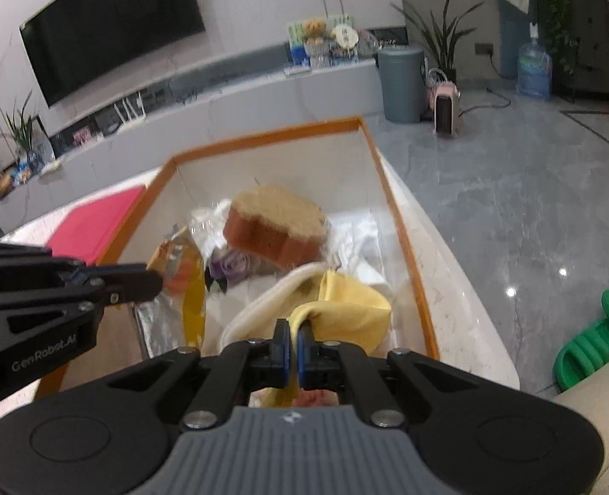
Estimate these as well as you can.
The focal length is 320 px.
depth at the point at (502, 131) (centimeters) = 128.4
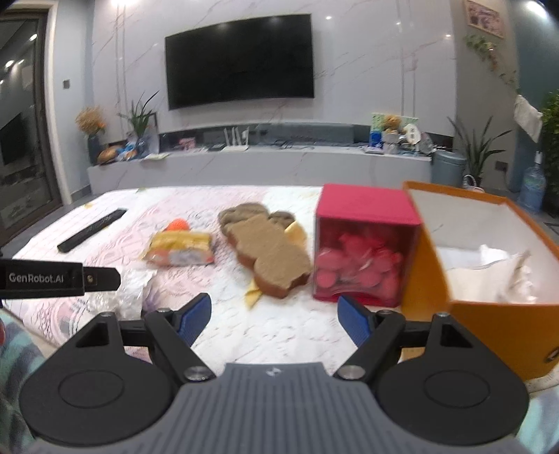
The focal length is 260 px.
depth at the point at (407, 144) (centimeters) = 166.1
